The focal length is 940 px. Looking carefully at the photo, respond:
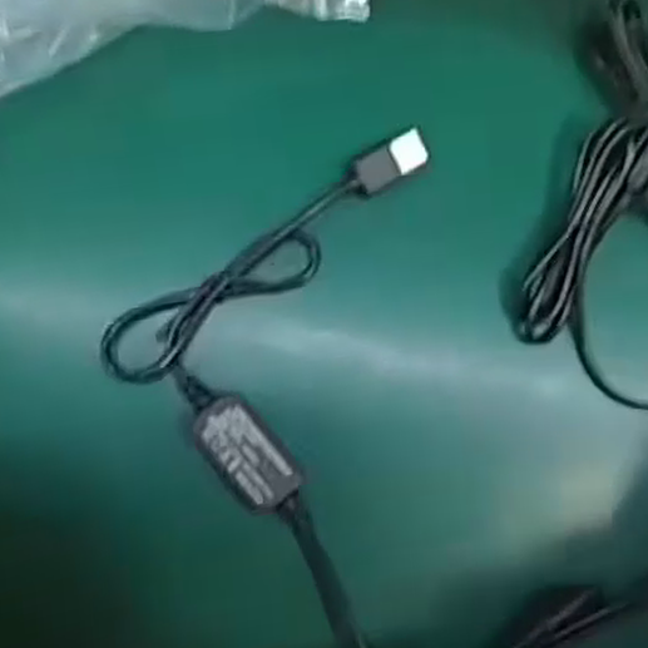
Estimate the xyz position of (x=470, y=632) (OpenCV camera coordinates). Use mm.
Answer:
(54, 114, 334)

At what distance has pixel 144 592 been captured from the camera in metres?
0.355

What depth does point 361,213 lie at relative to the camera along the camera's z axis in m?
0.395

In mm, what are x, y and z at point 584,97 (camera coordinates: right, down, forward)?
(104, -90, 373)

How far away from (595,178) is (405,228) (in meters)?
0.088

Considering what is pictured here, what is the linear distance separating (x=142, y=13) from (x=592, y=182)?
0.162 meters

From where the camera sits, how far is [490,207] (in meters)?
0.393

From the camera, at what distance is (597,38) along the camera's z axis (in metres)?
0.348

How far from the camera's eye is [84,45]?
12.75 inches

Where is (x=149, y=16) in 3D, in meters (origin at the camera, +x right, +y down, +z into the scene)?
(-0.055, -0.098, 0.321)

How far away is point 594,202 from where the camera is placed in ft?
1.102

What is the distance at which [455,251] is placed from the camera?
1.289 feet

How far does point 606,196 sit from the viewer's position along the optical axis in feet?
1.099

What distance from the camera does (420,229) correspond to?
39.5 centimetres

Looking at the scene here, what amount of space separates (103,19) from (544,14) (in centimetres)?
16.4
